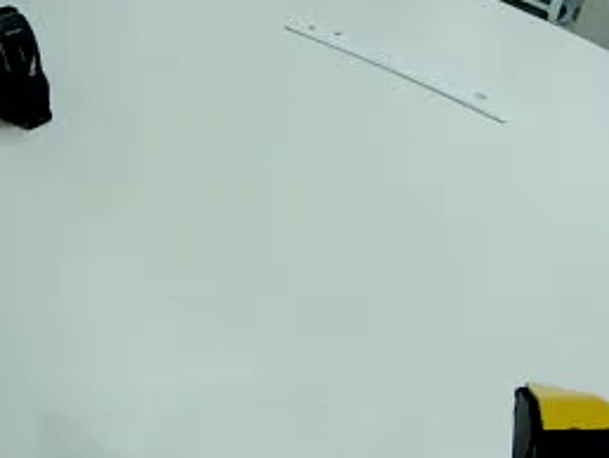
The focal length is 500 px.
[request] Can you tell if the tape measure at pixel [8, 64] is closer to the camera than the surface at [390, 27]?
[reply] Yes
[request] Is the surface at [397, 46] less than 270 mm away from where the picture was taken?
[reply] No
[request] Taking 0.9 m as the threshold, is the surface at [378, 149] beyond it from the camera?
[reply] No
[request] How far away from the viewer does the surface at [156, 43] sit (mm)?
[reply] 518
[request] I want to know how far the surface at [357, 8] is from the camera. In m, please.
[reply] 0.740
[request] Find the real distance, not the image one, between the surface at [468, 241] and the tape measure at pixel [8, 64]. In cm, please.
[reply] 38.3
